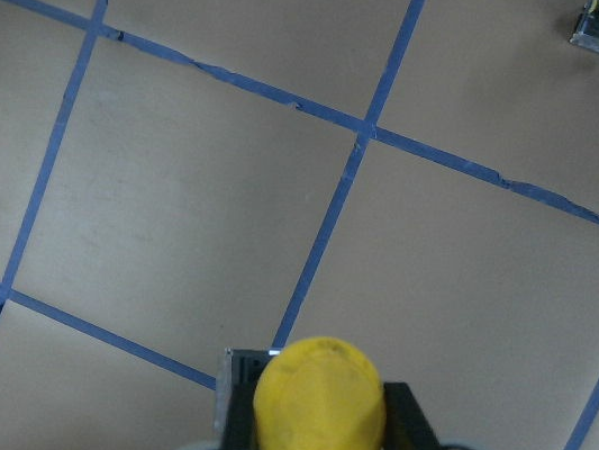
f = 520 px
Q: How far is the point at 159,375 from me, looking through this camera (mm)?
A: 443 millimetres.
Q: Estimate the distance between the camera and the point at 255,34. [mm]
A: 413 millimetres.
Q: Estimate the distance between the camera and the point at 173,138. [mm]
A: 426 millimetres.
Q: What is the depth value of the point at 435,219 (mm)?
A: 409 millimetres.
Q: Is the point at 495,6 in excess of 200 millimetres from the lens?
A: Yes.
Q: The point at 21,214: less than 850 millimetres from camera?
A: Yes.
